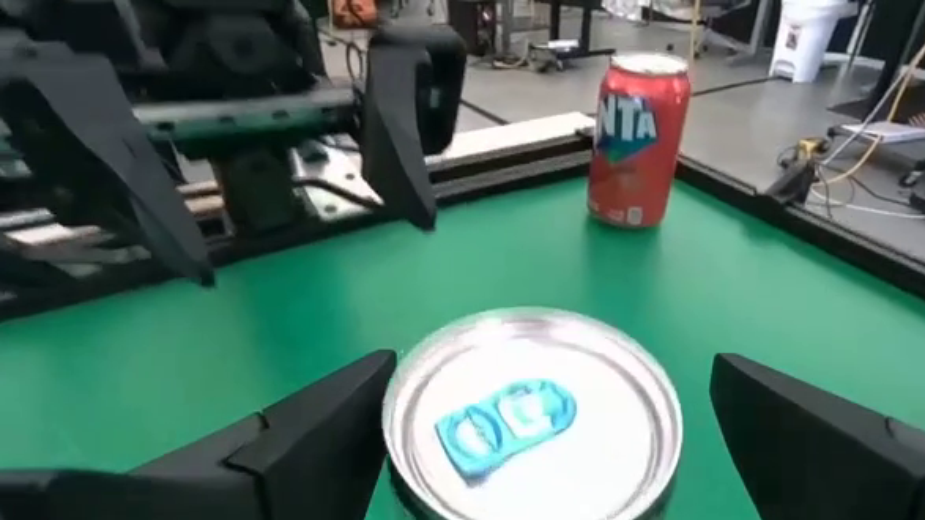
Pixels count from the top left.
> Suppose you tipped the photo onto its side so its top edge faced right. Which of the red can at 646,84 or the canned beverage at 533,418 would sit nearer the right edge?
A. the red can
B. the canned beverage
A. the red can
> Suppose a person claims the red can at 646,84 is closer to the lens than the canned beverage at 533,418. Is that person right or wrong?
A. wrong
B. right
A. wrong
